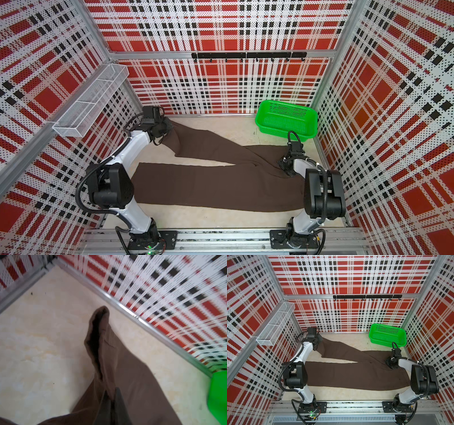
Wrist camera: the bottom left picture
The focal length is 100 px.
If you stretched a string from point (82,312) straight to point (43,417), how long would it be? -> 26.6 centimetres.
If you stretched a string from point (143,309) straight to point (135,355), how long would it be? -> 19.1 centimetres.
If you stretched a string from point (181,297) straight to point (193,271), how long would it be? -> 7.6 centimetres.
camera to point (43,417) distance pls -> 20.8 centimetres.
